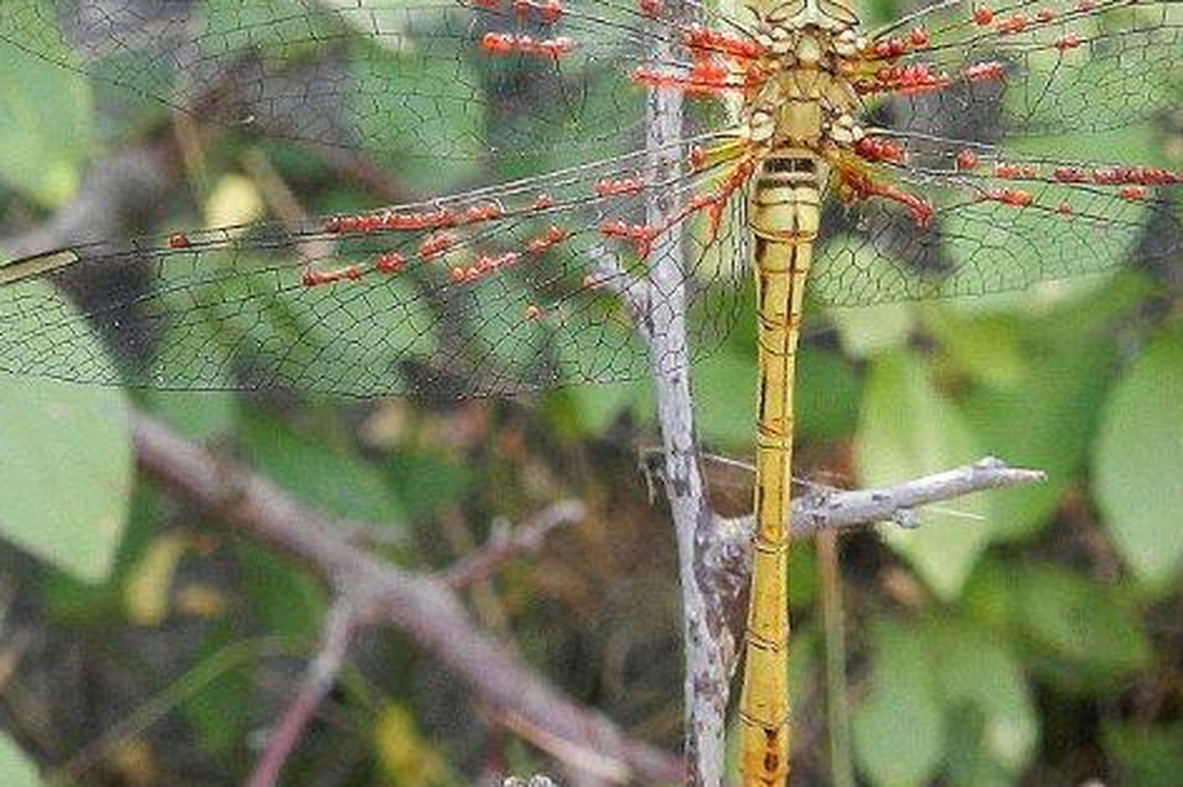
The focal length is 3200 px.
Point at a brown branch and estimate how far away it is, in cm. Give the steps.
Position in the image: (392, 600)
Opposite edges: (136, 424), (667, 775)
Size in the image = sqrt((667 - 136)**2 + (775 - 424)**2) = 637 px
True size ~ 2.9 cm
Depth = focal length * true size / size in the image = 3200 * 2.9 / 637 = 14.6 cm
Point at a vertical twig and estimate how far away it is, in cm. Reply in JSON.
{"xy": [256, 783], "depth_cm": 13.7}
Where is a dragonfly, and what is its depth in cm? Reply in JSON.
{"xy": [577, 151], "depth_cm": 12.2}
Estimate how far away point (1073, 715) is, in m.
0.19
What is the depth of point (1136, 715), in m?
0.19
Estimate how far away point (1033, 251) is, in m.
0.12
